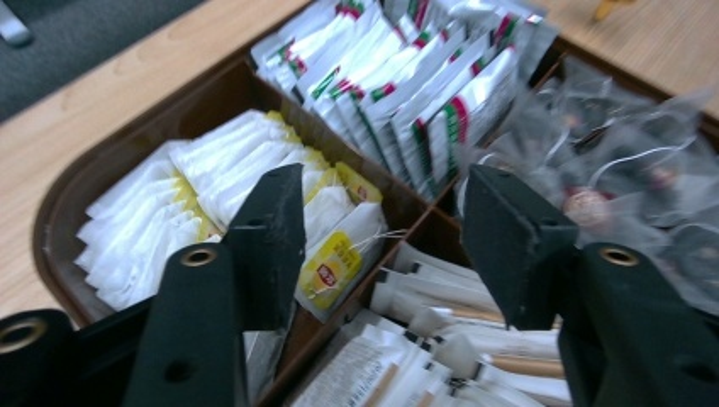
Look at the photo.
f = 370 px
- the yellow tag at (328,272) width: 3.0 cm.
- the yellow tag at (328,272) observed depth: 16.9 cm.
